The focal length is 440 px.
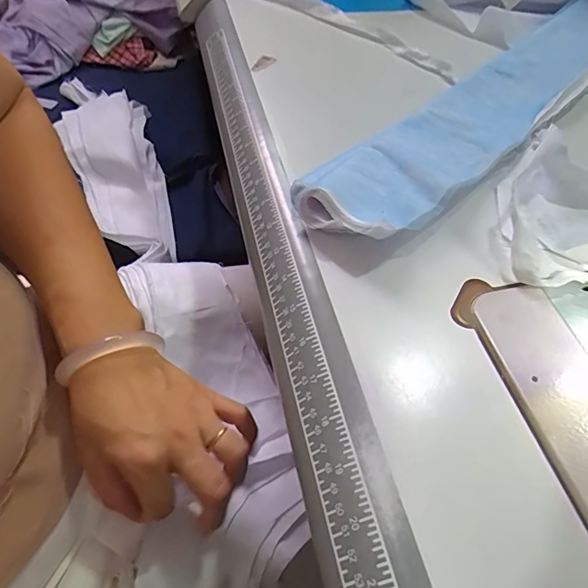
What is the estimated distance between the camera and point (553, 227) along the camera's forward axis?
0.310 meters

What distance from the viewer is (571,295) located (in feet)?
0.900

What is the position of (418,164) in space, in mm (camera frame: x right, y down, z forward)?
(92, -95, 326)

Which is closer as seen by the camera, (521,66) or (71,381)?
(71,381)

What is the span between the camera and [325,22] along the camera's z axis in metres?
0.538

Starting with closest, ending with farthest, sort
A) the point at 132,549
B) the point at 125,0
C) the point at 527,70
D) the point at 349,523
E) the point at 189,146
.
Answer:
the point at 349,523, the point at 132,549, the point at 527,70, the point at 189,146, the point at 125,0

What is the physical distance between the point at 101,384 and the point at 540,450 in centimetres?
24.9

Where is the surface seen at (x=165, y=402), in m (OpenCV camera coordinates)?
(-0.081, 0.069, 0.280)

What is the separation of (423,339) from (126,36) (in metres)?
1.082

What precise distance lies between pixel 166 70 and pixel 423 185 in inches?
36.41

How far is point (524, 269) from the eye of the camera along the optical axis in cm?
27.2

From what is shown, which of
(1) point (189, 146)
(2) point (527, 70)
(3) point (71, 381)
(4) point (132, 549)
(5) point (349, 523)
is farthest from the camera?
(1) point (189, 146)

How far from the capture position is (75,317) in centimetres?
28.3

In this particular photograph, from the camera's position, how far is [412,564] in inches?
7.12

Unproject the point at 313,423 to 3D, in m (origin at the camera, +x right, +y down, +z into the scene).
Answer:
(0.010, 0.070, 0.232)

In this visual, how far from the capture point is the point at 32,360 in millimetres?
287

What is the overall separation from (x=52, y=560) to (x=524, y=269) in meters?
0.355

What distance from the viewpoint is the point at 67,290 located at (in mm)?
288

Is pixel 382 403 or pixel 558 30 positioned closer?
pixel 382 403

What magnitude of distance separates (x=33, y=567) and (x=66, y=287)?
0.175 m

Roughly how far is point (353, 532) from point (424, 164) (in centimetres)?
25.1

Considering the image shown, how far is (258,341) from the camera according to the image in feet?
1.496

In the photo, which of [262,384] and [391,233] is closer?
[391,233]
